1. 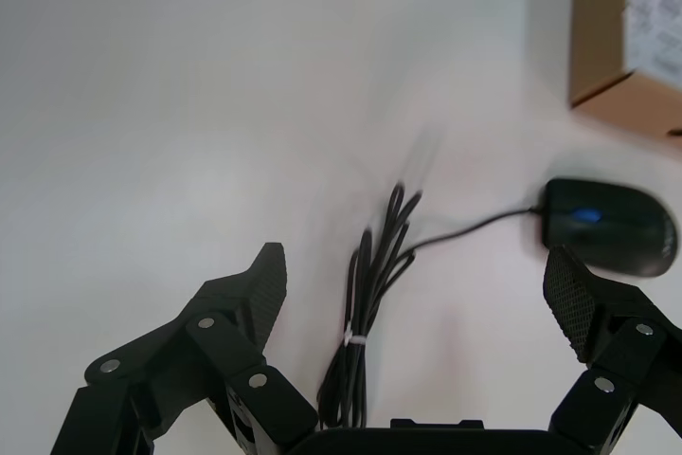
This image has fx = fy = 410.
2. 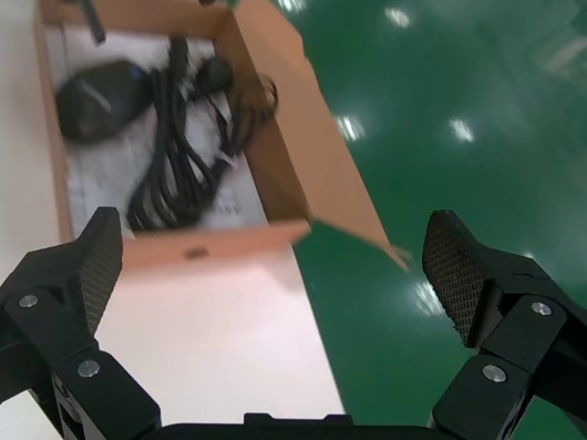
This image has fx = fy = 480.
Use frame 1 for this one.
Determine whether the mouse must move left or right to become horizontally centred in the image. Left.
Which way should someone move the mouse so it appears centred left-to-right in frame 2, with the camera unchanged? Right.
